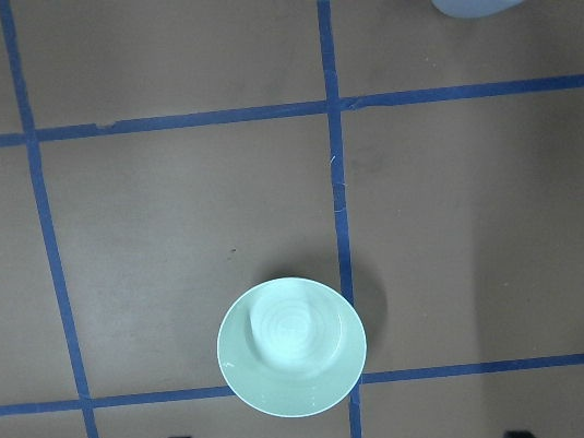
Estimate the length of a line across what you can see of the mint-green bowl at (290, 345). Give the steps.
True span ≈ 12.1 cm
Opposite edges: (216, 347), (367, 347)
Span in the image = 367 − 216 = 151 px
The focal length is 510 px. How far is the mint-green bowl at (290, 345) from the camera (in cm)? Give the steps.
Depth = focal length × true span ÷ span in the image = 510 × 12.1 ÷ 151 = 40.9 cm
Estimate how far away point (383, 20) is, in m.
0.388
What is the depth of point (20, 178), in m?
0.415
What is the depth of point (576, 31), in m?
0.391
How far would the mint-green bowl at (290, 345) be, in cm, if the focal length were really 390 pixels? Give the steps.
Depth = focal length × true span ÷ span in the image = 390 × 12.1 ÷ 151 = 31.3 cm
